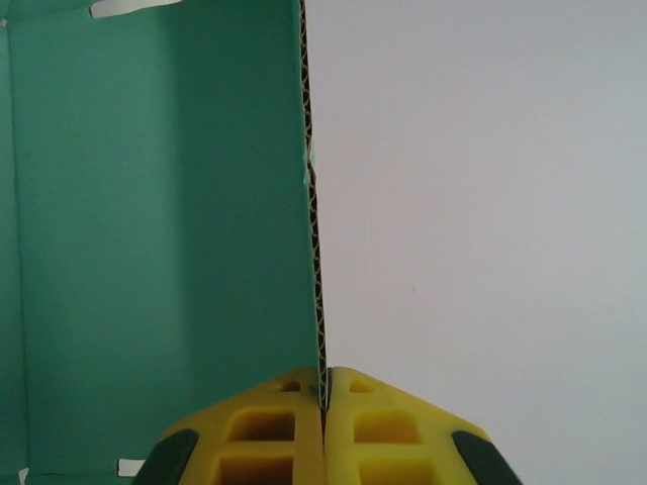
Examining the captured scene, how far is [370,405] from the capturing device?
73mm

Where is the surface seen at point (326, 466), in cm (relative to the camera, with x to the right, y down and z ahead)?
(0.0, 3.3, 5.8)

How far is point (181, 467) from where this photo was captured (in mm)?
55

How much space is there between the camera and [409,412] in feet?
0.233

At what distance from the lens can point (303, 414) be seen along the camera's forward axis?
7.0 centimetres

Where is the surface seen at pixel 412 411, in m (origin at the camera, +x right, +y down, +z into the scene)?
(0.016, 0.031, 0.071)

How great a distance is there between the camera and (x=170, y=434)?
0.064 m

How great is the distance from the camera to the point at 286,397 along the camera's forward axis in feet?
0.249

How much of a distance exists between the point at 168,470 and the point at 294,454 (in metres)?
0.018

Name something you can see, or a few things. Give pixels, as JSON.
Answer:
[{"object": "paper box", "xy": [152, 253]}]

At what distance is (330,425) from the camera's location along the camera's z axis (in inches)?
2.62

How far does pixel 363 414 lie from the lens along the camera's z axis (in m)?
0.071
